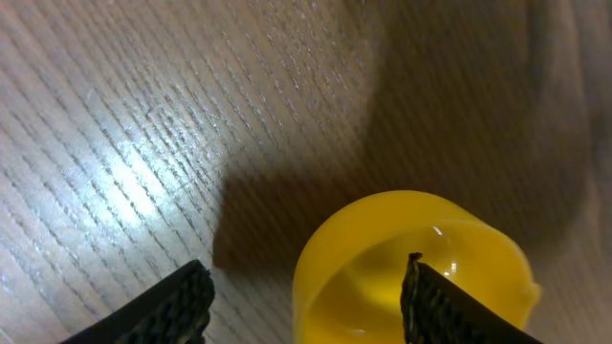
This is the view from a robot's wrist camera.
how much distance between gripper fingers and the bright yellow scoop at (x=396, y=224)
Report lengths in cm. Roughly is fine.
3 cm
